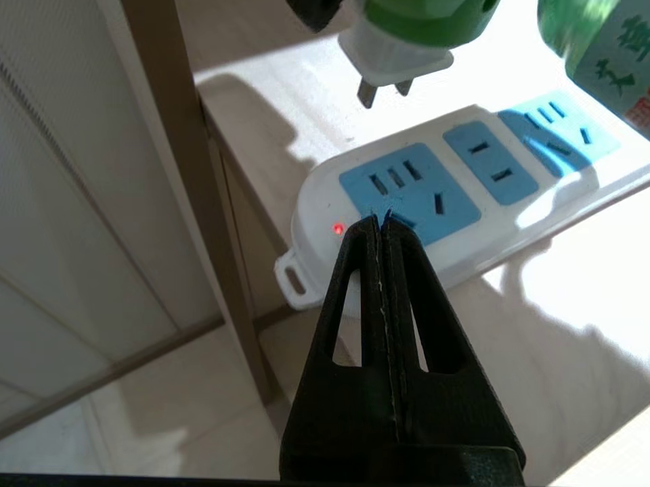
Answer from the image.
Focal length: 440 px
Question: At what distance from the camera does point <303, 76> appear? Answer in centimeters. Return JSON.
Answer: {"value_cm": 22.8}

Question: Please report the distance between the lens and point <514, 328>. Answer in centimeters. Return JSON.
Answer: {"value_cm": 17.6}

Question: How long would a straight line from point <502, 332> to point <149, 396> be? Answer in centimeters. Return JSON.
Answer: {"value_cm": 85.4}

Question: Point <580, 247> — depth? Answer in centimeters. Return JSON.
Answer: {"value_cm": 19.7}

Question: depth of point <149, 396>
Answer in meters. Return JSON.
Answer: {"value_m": 0.862}

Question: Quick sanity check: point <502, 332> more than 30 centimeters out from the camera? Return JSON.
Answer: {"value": false}

